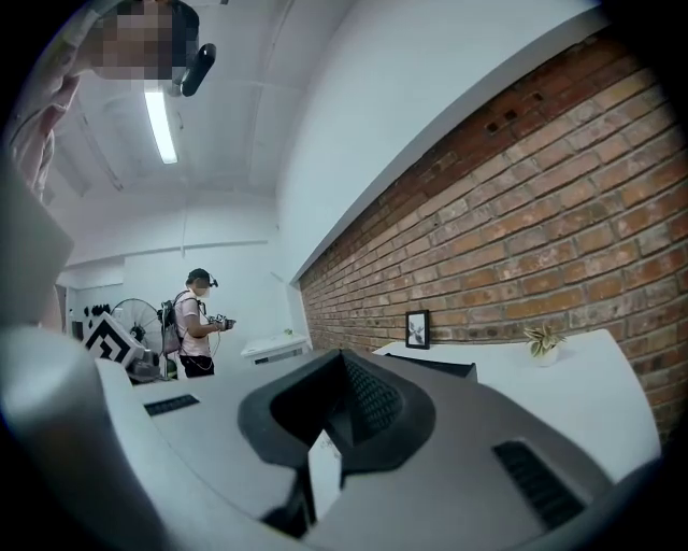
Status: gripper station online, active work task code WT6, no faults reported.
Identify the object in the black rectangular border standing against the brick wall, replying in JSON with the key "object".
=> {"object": "framed picture"}
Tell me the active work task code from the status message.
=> The active work task code is WT6.
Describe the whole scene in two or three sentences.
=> A wide-angle view shows a bright indoor room with white walls, a long ceiling light and a brick wall on the right. A white table by the bricks holds a framed picture and a small potted plant. One person with a backpack and cap stands in the background holding a device, and another leans in at the upper left.
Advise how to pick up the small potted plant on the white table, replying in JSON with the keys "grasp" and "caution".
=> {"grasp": "close gently around the sides of the pot", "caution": "keep it upright and avoid squeezing the leaves"}
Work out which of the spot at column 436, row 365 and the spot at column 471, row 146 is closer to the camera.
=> The spot at column 436, row 365 sits closer.
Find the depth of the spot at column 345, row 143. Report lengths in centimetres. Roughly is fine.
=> That's 71 centimetres.
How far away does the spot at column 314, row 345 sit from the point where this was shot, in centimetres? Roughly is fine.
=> About 198 centimetres from the camera.
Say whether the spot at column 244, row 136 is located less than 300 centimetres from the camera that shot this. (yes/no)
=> Yes.
